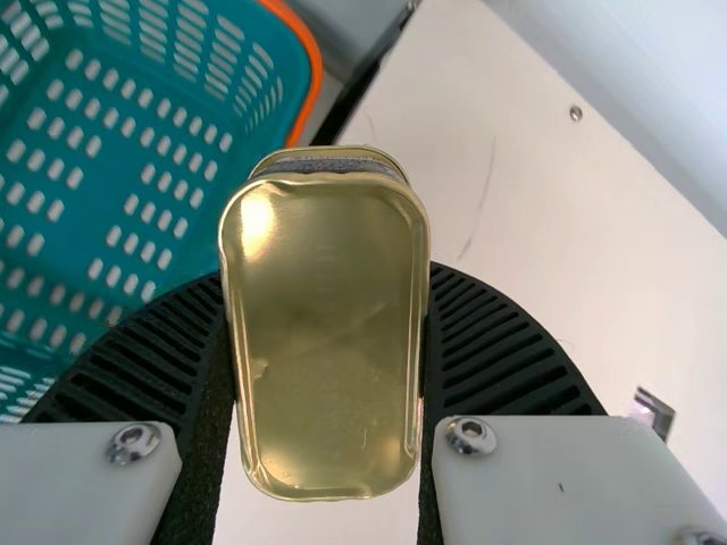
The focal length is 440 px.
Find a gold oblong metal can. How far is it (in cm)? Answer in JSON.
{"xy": [324, 351], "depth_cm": 10.9}
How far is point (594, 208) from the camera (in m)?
0.40
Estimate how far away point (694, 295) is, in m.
0.45
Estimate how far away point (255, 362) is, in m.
0.11
